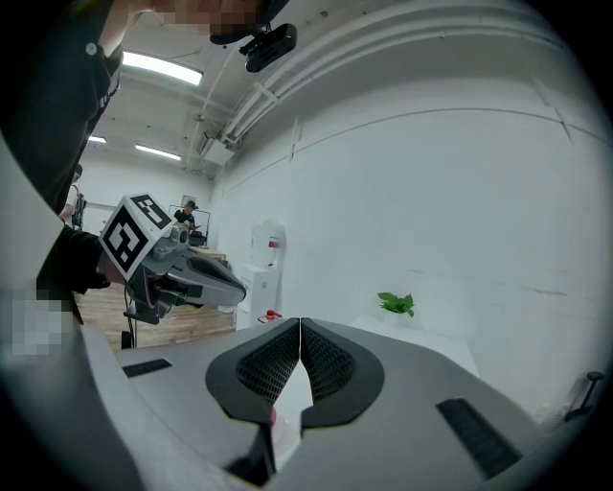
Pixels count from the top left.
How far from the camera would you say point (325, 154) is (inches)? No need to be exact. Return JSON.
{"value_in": 47}
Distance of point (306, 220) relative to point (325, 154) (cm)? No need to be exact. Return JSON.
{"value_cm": 63}
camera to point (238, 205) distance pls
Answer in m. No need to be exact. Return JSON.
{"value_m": 2.27}
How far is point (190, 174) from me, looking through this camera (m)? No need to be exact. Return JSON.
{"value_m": 3.48}
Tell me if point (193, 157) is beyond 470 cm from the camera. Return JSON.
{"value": false}
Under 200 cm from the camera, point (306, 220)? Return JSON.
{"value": true}
